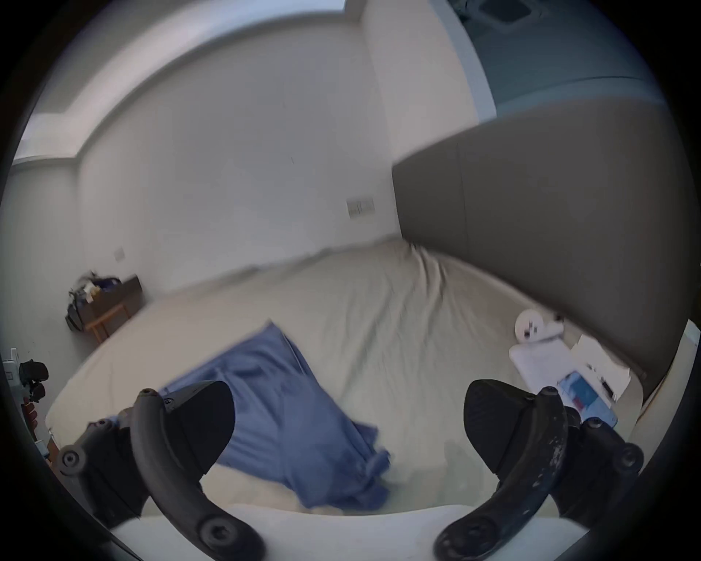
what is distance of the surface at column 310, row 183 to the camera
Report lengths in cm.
approximately 124.4 centimetres
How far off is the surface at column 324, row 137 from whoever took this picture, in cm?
approximately 115.3 centimetres
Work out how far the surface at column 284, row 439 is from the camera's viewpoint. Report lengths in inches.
approximately 10.2 inches
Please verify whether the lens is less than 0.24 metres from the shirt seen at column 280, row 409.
no
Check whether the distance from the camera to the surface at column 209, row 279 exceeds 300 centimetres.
no
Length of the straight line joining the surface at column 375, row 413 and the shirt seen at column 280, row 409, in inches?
approximately 6.8 inches
